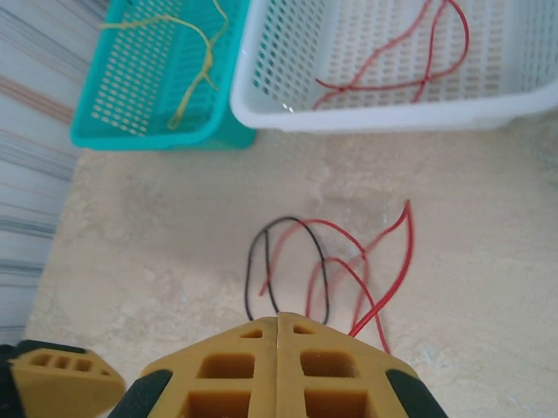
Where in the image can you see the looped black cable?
(251,270)

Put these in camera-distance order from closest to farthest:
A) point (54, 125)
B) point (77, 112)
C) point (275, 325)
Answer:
point (275, 325)
point (77, 112)
point (54, 125)

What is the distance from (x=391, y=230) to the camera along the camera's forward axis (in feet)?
1.06

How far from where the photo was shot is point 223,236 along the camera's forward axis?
0.42 metres

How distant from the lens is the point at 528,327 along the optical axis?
0.842 ft

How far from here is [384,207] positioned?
33.3 centimetres

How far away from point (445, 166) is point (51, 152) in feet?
2.22

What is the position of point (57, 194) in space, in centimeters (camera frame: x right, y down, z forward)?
(-42.7, -2.4, 66.5)

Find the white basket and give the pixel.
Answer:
(366, 116)

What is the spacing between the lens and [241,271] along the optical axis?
39.4 cm

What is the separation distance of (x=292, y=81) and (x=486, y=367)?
1.039 feet

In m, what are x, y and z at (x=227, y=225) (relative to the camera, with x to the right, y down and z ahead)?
(-0.060, 0.022, 0.420)

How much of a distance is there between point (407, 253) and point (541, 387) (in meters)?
0.13

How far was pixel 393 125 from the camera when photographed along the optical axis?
0.789 ft

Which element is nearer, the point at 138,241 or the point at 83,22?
the point at 138,241

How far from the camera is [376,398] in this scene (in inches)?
2.21

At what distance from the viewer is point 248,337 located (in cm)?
7.9

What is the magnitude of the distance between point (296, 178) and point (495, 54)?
223 mm

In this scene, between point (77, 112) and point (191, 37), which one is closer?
point (77, 112)
